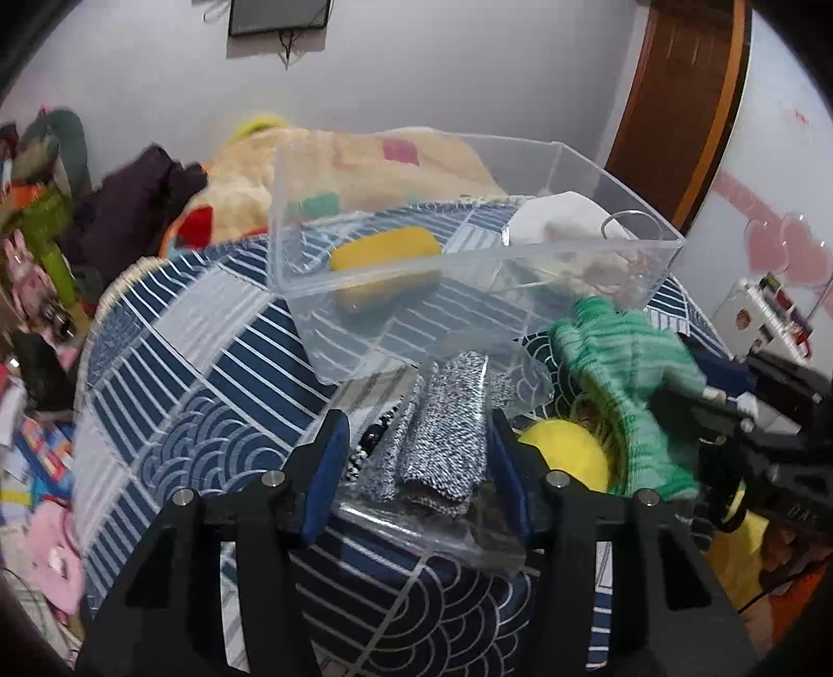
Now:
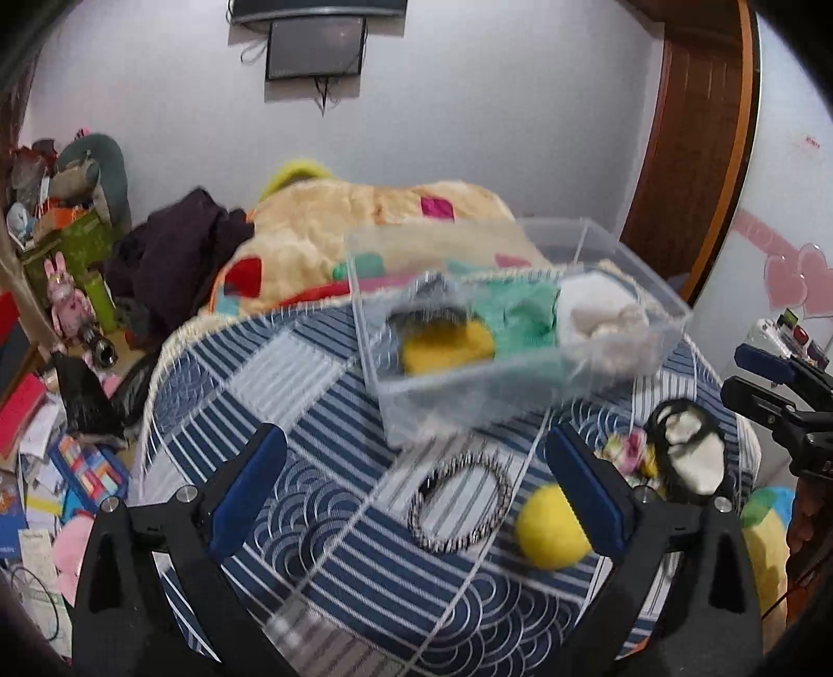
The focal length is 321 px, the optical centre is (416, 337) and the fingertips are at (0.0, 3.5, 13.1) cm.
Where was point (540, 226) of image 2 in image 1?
[506, 147]
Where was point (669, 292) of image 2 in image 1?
[658, 217]
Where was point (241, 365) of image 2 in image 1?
[168, 305]
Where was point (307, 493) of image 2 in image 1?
[225, 444]
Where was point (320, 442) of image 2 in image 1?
[240, 384]
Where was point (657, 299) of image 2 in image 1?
[644, 225]
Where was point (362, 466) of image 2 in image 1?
[287, 411]
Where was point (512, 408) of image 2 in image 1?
[472, 336]
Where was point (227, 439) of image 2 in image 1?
[146, 386]
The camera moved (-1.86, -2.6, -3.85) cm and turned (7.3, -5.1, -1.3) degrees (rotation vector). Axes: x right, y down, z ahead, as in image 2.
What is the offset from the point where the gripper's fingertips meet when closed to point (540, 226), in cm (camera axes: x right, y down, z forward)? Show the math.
In image 1: (506, 147)
Lens distortion: too large to triangulate
Estimated depth ≈ 28.7 cm
Right of the camera ≈ 12.2 cm
Down from the camera ≈ -10.9 cm
Offset = (right, down, depth) - fingertips = (12.2, -10.9, 28.7) - (0.0, 3.5, 13.1) = (12.2, -14.4, 15.6) cm
Would closing now pinch that exact spot? no
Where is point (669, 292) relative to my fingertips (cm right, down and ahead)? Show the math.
In image 1: (658, 217)
Lens distortion: too large to triangulate
Estimated depth ≈ 20.6 cm
Right of the camera ≈ 21.3 cm
Down from the camera ≈ -3.8 cm
Offset = (right, down, depth) - fingertips = (21.3, -3.8, 20.6) - (0.0, 3.5, 13.1) = (21.3, -7.3, 7.5) cm
Would closing now pinch that exact spot? no
